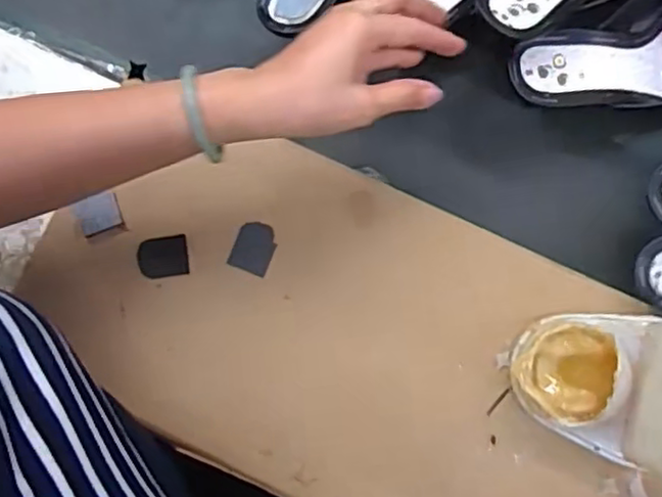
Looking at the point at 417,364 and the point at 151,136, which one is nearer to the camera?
the point at 151,136

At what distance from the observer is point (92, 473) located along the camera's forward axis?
0.308 metres

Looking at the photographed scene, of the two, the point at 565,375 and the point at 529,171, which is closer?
the point at 565,375

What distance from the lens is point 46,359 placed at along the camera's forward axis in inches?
12.96

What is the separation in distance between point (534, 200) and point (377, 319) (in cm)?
16.8

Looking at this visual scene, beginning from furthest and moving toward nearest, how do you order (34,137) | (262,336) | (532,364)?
(262,336) > (532,364) > (34,137)

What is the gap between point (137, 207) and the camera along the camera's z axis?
0.514 metres

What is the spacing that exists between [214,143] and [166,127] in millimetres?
29

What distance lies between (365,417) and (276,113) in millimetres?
236

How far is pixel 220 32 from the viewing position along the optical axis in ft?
1.828

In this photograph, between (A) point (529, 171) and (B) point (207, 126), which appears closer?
(B) point (207, 126)

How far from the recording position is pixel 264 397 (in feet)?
1.654

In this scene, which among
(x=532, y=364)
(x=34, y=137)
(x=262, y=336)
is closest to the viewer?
(x=34, y=137)

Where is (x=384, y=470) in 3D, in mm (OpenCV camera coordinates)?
(39, 163, 494)

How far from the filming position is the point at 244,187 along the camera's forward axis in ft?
1.683

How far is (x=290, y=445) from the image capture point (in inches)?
19.61

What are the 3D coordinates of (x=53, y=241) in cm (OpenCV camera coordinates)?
(-21.2, -0.5, 52.0)

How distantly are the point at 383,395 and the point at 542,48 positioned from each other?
0.278 m

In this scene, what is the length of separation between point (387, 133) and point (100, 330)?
10.89 inches

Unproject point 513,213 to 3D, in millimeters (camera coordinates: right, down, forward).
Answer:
(150, -29, 555)

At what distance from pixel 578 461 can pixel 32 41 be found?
0.523 m

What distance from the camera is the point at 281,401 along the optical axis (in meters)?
0.504

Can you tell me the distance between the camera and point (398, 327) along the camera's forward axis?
0.503m
